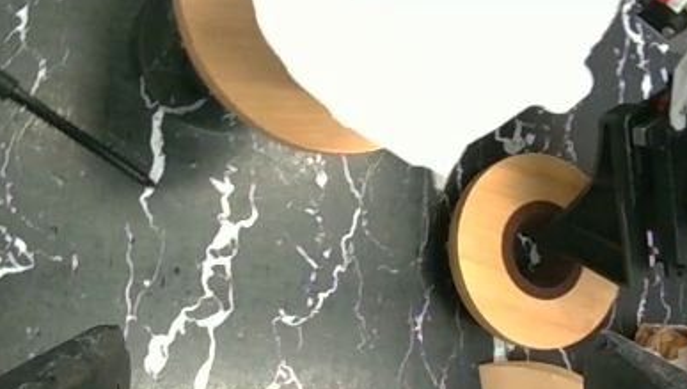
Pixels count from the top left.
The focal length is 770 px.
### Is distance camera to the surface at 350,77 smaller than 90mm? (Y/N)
N.

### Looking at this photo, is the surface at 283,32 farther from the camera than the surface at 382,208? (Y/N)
N.

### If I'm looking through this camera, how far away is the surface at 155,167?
402mm.

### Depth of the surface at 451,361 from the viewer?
476mm.

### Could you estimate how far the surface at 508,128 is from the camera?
481mm.

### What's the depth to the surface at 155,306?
401mm.

